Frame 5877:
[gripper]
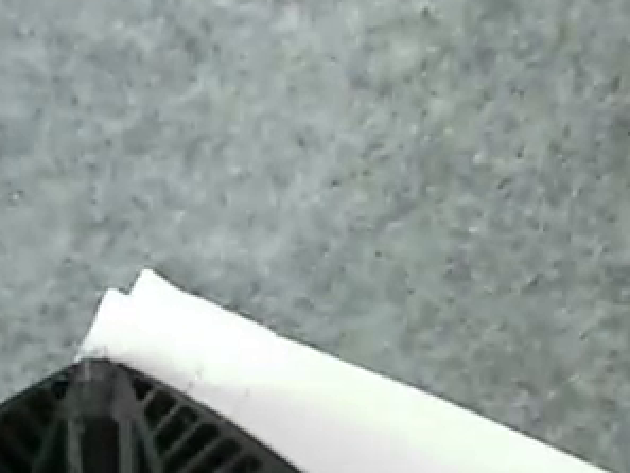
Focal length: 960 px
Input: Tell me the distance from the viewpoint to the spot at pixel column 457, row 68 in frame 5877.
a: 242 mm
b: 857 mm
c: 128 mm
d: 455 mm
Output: c: 128 mm
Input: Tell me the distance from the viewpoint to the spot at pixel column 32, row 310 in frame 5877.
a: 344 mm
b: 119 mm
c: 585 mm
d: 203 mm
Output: b: 119 mm
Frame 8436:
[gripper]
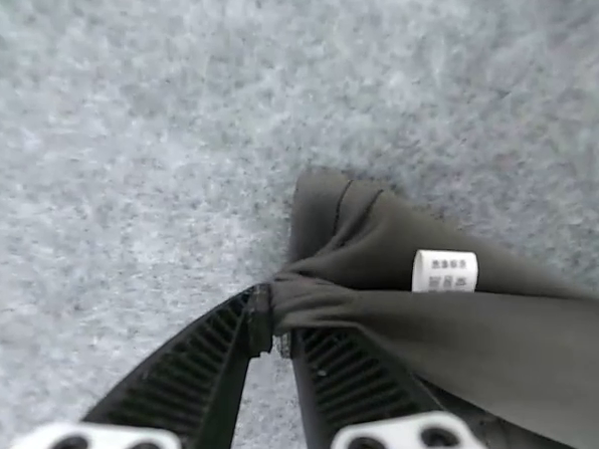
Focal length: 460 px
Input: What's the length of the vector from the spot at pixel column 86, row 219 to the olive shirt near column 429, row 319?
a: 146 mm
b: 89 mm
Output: b: 89 mm
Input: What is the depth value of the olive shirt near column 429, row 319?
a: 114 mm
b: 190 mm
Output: a: 114 mm
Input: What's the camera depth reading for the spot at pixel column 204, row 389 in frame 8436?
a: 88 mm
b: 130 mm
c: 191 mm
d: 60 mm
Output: a: 88 mm
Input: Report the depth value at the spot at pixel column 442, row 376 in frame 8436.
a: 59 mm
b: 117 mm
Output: b: 117 mm
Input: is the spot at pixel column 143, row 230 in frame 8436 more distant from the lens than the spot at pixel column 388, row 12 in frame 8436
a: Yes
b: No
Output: a: Yes
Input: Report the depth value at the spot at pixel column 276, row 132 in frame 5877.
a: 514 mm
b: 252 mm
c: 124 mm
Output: c: 124 mm
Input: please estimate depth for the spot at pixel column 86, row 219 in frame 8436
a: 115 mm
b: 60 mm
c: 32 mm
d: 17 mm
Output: a: 115 mm
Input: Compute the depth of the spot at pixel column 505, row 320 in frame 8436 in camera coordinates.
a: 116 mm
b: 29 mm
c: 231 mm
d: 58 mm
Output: a: 116 mm
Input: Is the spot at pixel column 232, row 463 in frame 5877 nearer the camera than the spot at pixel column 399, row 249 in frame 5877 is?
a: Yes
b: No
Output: a: Yes
